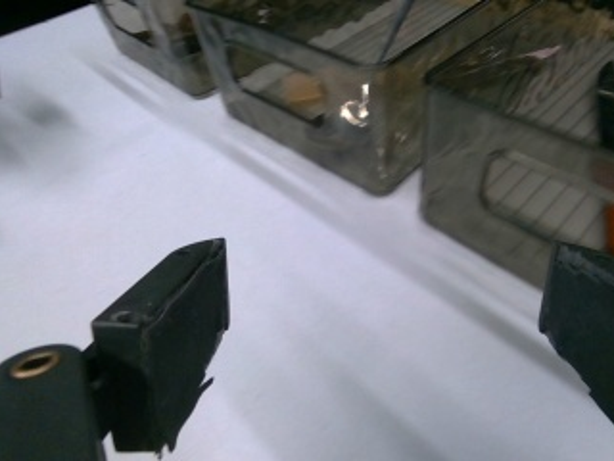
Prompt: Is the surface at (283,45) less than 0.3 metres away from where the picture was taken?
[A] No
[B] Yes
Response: [B] Yes

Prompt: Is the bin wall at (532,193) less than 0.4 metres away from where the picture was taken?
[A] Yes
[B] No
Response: [A] Yes

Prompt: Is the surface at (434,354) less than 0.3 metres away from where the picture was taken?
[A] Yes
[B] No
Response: [A] Yes

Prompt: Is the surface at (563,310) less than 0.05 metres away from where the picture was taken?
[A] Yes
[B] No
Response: [B] No

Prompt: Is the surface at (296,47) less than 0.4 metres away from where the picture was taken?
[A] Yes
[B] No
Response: [A] Yes

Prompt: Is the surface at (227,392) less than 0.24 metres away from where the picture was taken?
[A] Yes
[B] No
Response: [A] Yes

